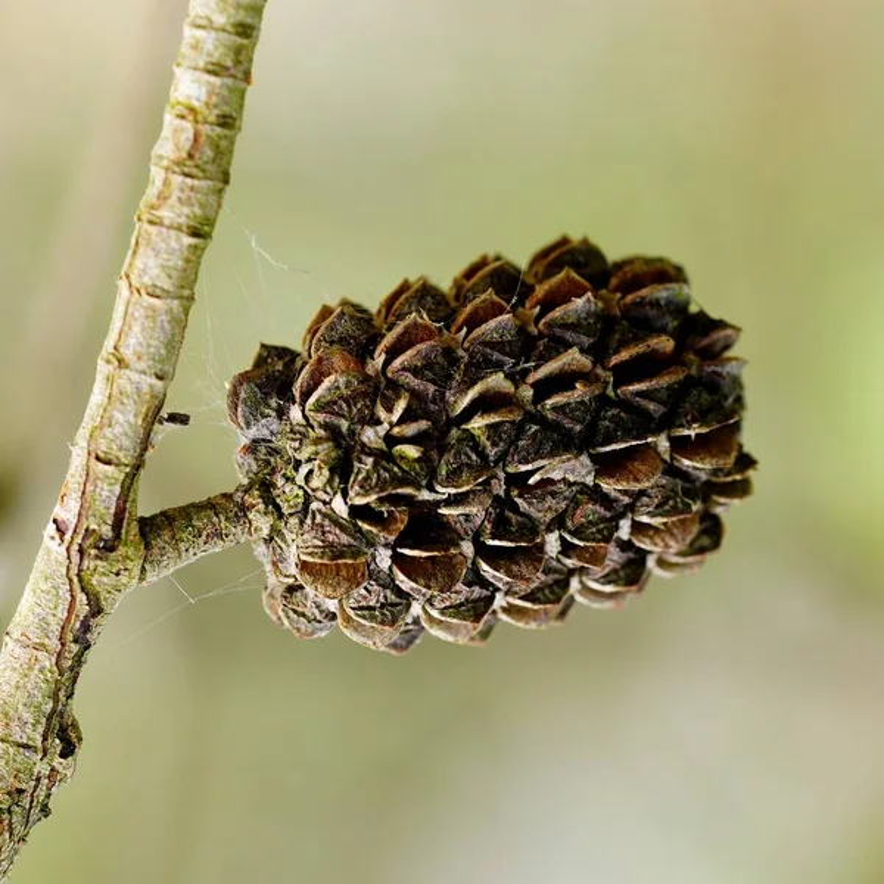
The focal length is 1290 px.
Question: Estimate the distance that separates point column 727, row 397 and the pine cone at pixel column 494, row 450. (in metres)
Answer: 0.014 m

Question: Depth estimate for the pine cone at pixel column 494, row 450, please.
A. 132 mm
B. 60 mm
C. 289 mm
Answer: B. 60 mm

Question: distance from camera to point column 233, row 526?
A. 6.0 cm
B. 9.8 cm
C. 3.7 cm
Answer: A. 6.0 cm

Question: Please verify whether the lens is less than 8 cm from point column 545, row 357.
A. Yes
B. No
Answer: A. Yes

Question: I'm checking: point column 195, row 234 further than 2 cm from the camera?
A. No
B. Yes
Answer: B. Yes

